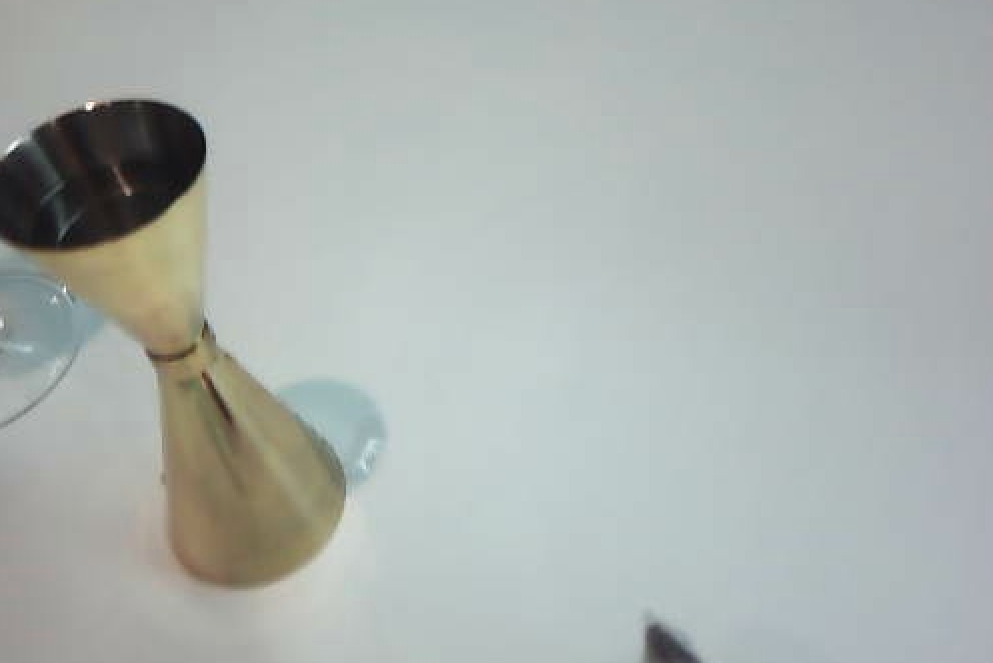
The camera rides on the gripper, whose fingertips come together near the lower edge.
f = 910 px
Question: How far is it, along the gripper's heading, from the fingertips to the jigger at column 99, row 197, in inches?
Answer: 4.0 inches

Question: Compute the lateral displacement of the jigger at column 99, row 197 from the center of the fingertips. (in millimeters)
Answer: 51 millimeters to the left

